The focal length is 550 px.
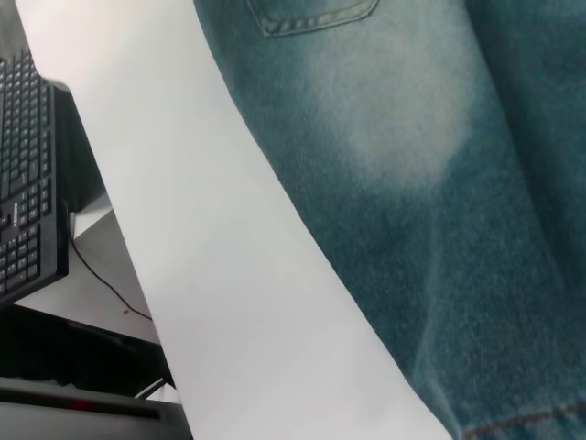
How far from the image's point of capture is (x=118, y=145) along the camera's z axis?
1.251ft

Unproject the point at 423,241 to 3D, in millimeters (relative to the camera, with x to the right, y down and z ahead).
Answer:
(53, 9, 236)

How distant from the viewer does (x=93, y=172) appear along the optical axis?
0.72m

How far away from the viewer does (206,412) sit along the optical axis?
0.27 metres

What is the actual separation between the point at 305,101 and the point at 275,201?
5.7cm

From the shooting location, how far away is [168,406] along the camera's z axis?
2.319 ft

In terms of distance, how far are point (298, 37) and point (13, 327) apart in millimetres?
619

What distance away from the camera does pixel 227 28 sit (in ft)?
1.15

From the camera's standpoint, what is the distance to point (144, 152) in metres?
0.37

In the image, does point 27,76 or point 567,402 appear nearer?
point 567,402

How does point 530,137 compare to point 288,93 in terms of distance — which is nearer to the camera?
point 530,137

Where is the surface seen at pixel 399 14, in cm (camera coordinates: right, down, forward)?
(5.4, -11.0, 29.7)

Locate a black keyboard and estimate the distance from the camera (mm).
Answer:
(27, 175), 753 mm

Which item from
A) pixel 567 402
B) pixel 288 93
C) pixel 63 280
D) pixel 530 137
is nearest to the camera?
pixel 567 402

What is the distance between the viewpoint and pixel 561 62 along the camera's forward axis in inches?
9.52

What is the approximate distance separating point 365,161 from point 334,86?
0.05 metres

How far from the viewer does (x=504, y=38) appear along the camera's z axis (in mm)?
258

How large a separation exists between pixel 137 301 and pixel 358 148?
621 millimetres
